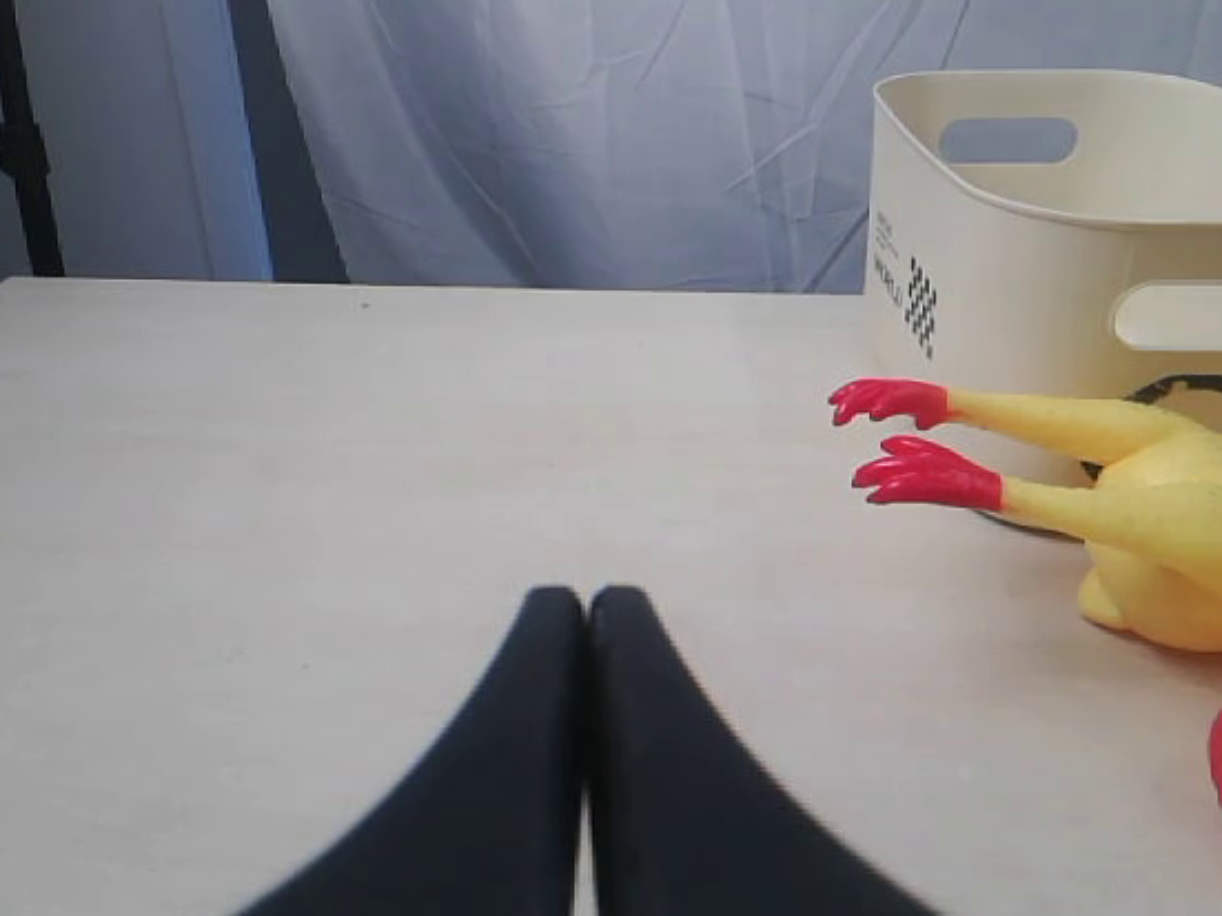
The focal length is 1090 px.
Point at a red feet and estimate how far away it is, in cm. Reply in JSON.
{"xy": [874, 398], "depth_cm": 39.1}
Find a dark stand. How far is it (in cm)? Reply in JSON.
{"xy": [16, 143], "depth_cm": 77.0}
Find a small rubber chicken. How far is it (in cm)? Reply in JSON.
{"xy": [1180, 522], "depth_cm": 35.3}
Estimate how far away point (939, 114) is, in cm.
60.9
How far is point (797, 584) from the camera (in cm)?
43.8
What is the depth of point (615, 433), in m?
0.543
